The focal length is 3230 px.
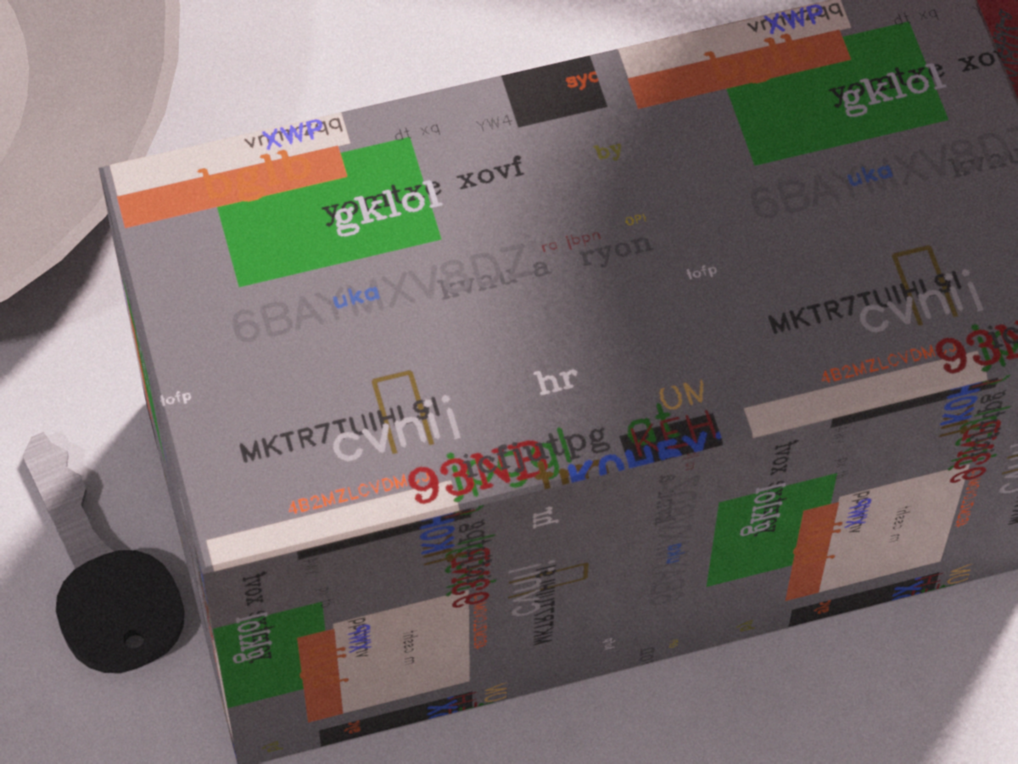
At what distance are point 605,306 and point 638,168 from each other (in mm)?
28

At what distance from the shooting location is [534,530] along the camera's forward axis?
55.1 centimetres

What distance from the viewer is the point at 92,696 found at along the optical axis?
61.6 centimetres

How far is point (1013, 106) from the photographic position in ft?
1.879

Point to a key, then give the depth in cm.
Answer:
(103, 578), 62.4 cm

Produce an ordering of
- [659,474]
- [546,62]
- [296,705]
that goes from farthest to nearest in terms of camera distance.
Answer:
[546,62] → [296,705] → [659,474]

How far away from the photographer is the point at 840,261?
0.558m

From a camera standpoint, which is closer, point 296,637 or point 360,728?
point 296,637

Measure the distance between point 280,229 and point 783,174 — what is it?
88 mm

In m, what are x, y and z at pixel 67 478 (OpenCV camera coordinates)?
(-0.087, 0.019, 0.634)

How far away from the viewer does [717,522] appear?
569 millimetres

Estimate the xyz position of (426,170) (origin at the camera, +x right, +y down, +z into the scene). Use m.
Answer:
(-0.014, -0.037, 0.566)

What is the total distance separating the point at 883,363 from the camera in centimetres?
54.9

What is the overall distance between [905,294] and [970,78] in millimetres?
46

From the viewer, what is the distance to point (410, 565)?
550 mm

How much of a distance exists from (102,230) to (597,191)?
0.462 feet

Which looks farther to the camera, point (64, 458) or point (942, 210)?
point (64, 458)

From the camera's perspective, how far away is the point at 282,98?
67.9 cm
